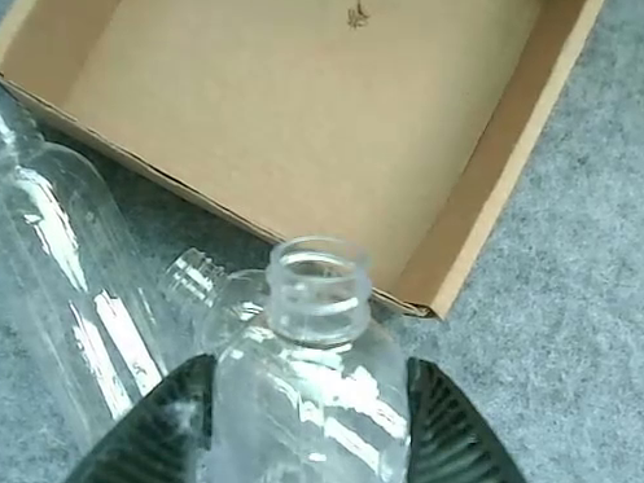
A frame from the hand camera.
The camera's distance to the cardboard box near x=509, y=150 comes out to 183 mm.
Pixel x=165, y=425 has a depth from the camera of 100 mm.
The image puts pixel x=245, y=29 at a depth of 219 mm.
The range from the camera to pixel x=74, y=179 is 207 mm.
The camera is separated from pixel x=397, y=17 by 226 mm.
